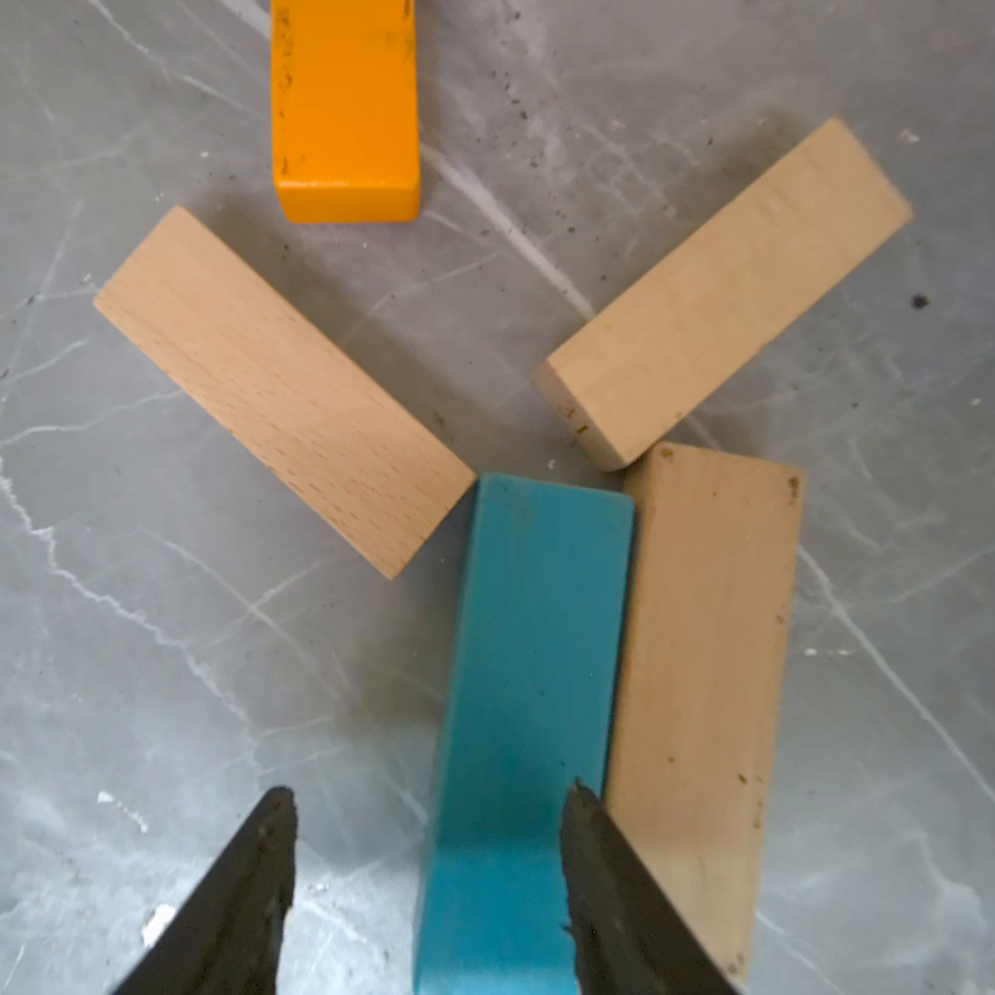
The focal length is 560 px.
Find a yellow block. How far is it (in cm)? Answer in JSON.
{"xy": [347, 167], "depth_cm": 10.8}
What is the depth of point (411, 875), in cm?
11.7
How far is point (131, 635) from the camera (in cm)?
11.8
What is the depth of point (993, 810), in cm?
11.9
